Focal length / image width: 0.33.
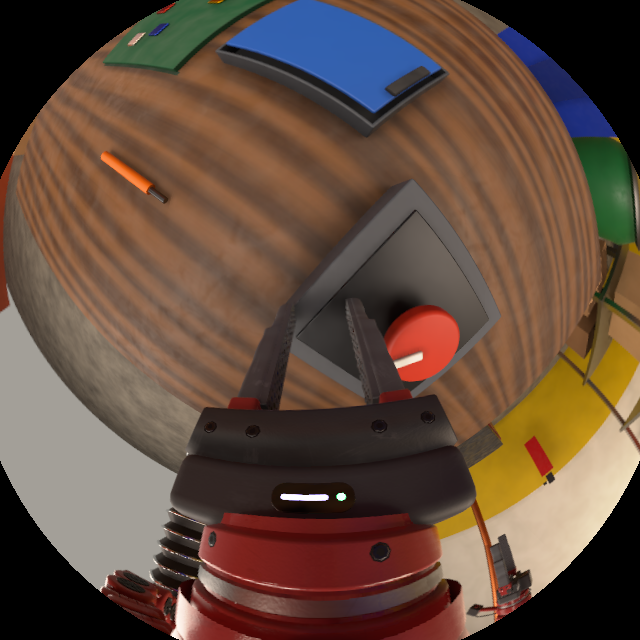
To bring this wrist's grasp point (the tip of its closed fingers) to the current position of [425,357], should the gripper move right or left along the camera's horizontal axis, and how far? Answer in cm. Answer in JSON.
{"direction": "right", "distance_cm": 8.1}

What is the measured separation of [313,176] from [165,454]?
3.96m

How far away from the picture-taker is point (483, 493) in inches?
56.26

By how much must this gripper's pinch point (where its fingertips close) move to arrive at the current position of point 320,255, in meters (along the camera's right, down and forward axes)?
(0.000, -0.055, 0.031)

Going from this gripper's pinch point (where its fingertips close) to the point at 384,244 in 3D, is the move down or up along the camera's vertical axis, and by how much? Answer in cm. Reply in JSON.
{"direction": "up", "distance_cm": 4.8}

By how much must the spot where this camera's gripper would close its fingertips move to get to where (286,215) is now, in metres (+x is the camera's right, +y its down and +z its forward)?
(-0.032, -0.091, 0.013)

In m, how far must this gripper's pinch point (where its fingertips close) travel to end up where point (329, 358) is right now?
0.05

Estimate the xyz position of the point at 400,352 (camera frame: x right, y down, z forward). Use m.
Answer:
(0.058, 0.024, 0.144)

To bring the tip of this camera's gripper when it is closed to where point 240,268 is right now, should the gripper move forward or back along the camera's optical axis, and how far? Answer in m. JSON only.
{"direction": "forward", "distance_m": 0.035}

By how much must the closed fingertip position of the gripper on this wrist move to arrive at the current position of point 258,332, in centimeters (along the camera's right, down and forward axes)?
(-7.2, 2.2, 7.0)

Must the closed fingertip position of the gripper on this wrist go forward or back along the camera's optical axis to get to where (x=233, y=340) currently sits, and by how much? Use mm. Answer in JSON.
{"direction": "forward", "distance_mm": 74}

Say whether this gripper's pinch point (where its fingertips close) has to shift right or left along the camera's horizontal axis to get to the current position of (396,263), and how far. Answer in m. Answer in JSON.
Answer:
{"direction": "right", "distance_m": 0.058}

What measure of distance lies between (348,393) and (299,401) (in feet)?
0.24

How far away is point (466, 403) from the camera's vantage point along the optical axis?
317mm

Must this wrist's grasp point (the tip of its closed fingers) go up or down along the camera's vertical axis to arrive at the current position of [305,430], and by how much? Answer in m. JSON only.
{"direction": "down", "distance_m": 0.039}

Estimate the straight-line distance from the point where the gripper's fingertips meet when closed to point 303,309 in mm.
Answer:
14

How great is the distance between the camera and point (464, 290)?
0.16 meters

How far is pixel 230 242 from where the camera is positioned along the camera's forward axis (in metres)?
0.19

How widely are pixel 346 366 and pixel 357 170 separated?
18.7 centimetres

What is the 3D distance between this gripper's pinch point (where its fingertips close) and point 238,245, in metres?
0.11
